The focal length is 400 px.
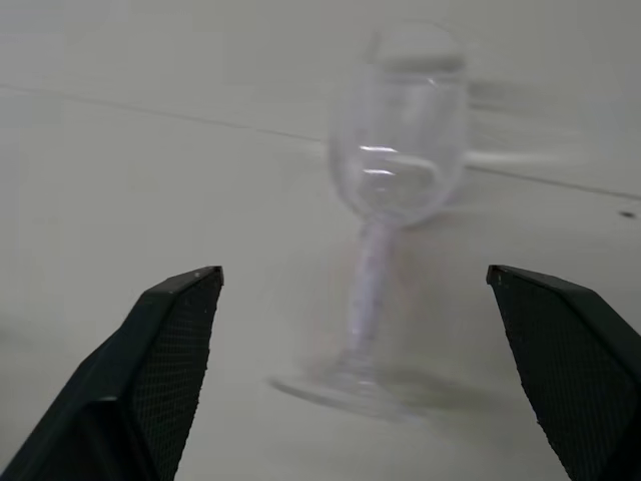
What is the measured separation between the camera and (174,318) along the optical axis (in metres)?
0.071

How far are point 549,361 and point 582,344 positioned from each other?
0.011 metres

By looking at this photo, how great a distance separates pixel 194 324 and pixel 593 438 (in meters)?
0.075

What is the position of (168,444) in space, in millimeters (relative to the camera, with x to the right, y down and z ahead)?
(-26, 36, 68)

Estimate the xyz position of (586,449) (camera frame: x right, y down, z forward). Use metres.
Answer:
(0.046, 0.036, 0.067)

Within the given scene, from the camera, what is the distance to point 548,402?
77 millimetres

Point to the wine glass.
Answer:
[394, 191]

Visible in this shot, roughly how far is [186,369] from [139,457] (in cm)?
1.9

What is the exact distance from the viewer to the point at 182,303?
0.247 ft

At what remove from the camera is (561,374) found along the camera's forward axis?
7.3 cm

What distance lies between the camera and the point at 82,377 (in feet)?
0.193

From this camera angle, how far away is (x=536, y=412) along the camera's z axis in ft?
0.267

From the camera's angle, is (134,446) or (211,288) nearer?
(134,446)

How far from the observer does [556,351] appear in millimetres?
75

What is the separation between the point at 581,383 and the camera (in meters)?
0.068

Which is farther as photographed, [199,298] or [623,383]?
[199,298]
